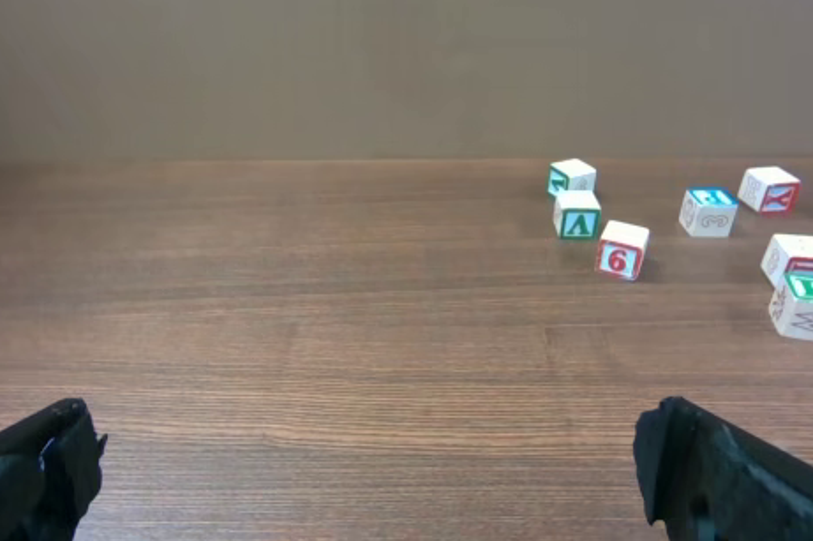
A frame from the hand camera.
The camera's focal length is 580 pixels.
Estimate the distance from the fingertips to the bee-and-Y cube near 796,254. [inches] Return JSON.
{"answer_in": 16.1}
Estimate the distance from the fingertips to the animal cube near 808,307. [inches] Return JSON.
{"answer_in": 14.3}
